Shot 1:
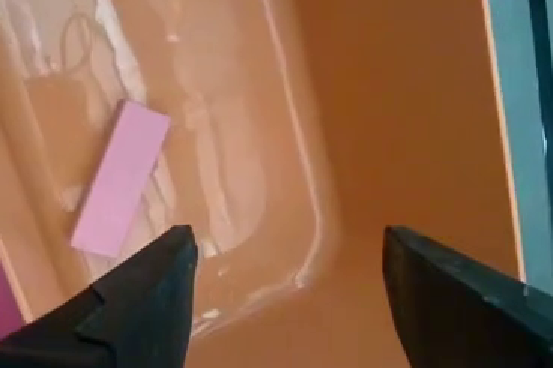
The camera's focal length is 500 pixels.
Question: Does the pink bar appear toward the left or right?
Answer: left

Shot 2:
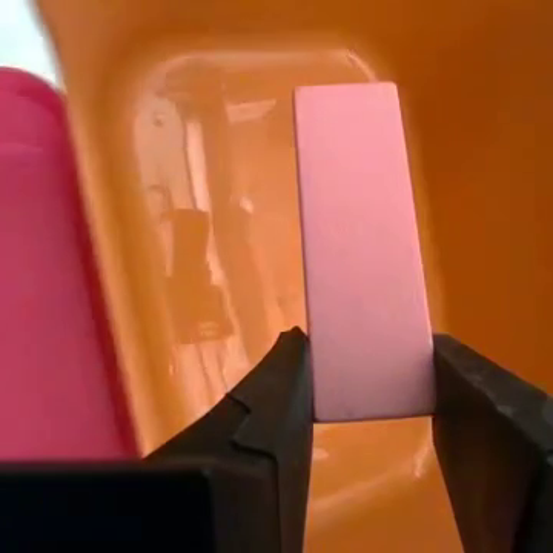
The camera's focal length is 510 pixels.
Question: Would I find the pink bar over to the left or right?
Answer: right

